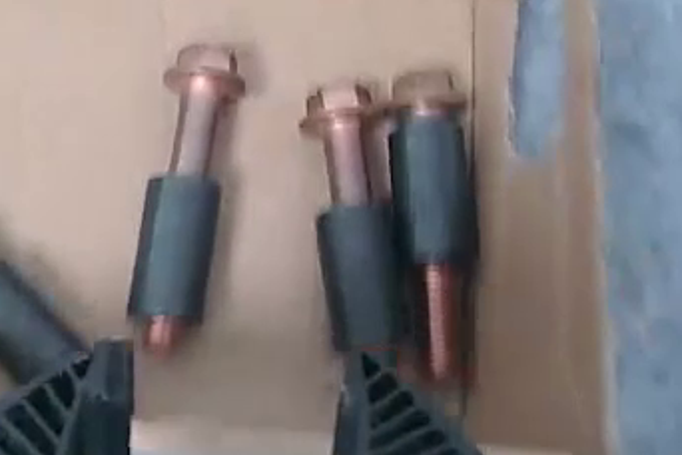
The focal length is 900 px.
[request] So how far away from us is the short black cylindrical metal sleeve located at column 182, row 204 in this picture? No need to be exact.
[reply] 21 centimeters
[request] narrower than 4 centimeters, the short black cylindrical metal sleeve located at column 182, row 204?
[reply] Yes
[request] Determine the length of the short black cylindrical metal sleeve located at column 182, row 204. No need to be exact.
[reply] 3 centimeters
